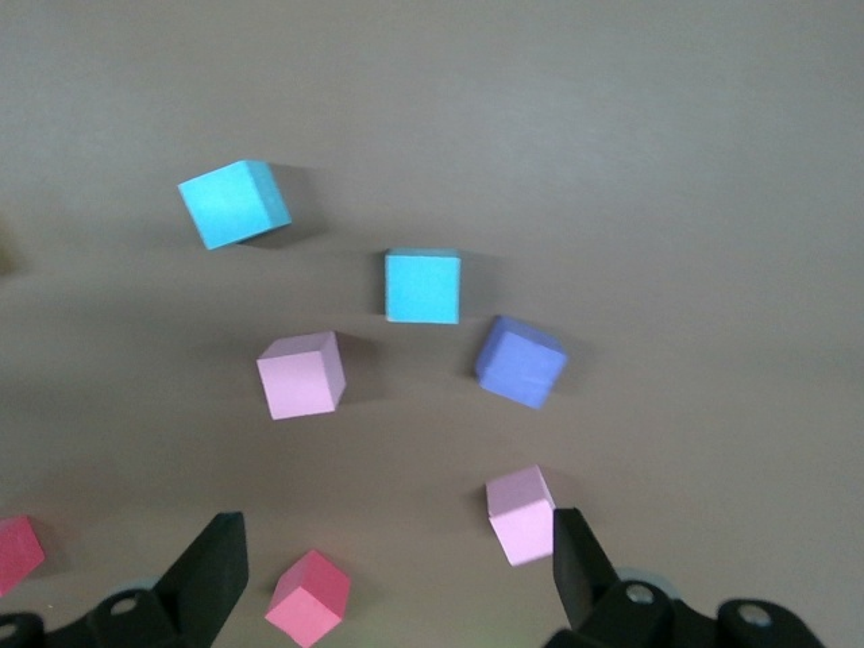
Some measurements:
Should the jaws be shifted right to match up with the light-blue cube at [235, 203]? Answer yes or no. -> No.
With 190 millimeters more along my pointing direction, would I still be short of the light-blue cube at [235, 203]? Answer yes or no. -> Yes.
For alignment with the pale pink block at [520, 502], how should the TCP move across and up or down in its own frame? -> 97 millimeters right and 152 millimeters down.
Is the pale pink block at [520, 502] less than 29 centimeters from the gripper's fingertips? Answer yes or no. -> No.
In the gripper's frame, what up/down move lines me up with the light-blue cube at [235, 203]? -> 130 millimeters up.
